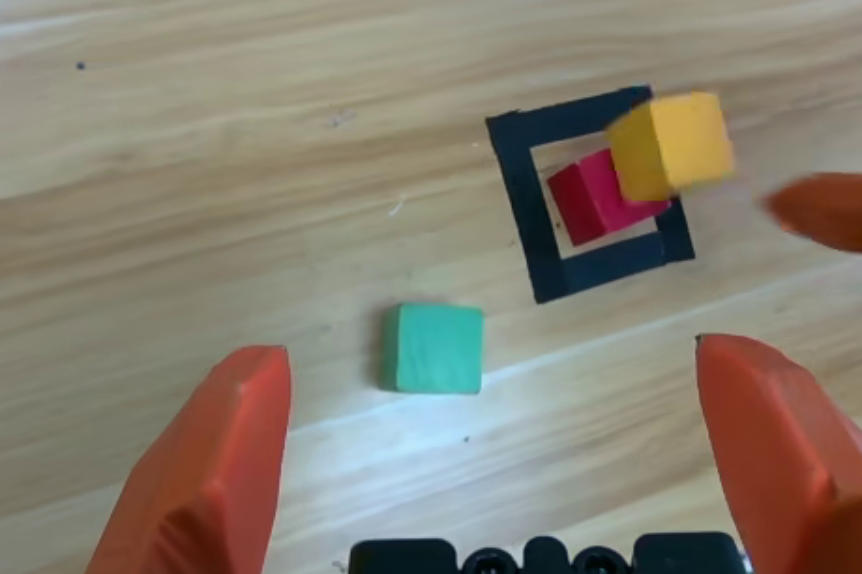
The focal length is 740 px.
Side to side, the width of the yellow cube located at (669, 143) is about 2 in.
